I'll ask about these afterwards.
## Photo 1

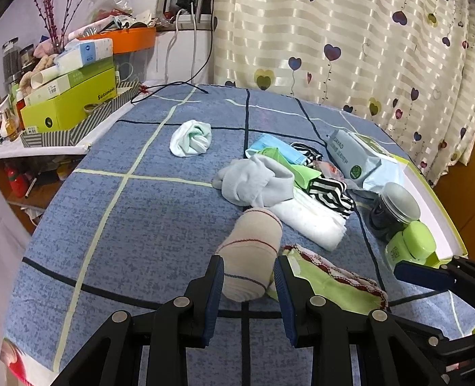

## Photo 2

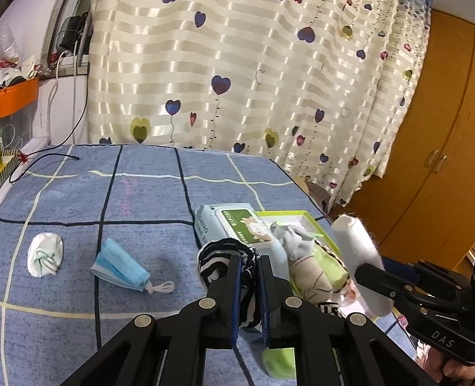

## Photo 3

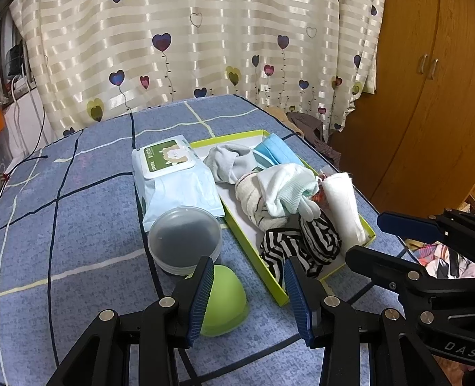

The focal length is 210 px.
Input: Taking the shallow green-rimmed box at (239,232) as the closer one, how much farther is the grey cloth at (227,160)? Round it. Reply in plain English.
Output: The front-to-back separation from the shallow green-rimmed box at (239,232) back to the grey cloth at (227,160) is 2 inches.
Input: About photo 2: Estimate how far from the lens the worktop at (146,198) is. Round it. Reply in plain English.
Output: From the look of it, the worktop at (146,198) is 15 inches from the camera.
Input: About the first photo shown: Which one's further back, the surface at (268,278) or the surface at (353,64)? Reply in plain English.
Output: Measured from the camera, the farther of the surface at (268,278) and the surface at (353,64) is the surface at (353,64).
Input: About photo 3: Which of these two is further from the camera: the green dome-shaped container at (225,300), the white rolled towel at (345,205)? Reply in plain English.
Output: Of the green dome-shaped container at (225,300) and the white rolled towel at (345,205), the camera is farther from the white rolled towel.
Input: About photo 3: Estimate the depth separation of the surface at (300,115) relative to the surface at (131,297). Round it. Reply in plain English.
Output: Measured from the camera, the surface at (300,115) sits behind the surface at (131,297) by 29 inches.
